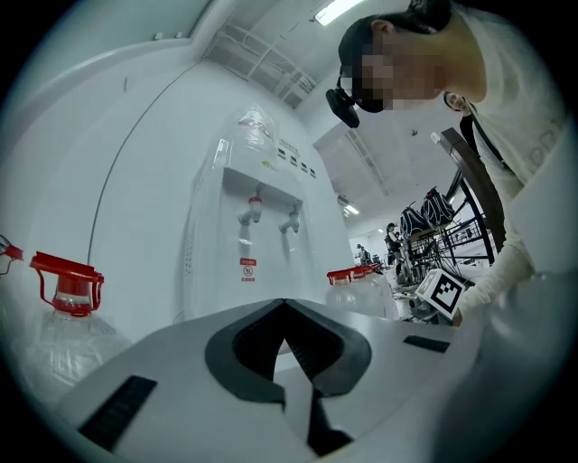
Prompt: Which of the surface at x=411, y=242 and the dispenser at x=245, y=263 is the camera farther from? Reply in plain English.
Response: Between the surface at x=411, y=242 and the dispenser at x=245, y=263, the one lying at greater depth is the surface at x=411, y=242.

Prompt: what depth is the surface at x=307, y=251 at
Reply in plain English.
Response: The surface at x=307, y=251 appears at a camera distance of 36.8 centimetres.

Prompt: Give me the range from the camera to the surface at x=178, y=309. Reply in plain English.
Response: The depth of the surface at x=178, y=309 is 30.3 centimetres.

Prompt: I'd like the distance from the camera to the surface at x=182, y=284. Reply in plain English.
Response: The surface at x=182, y=284 lies at roughly 34.0 centimetres from the camera.

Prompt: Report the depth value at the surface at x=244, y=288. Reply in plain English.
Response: The distance from the camera to the surface at x=244, y=288 comes out to 22.8 centimetres.

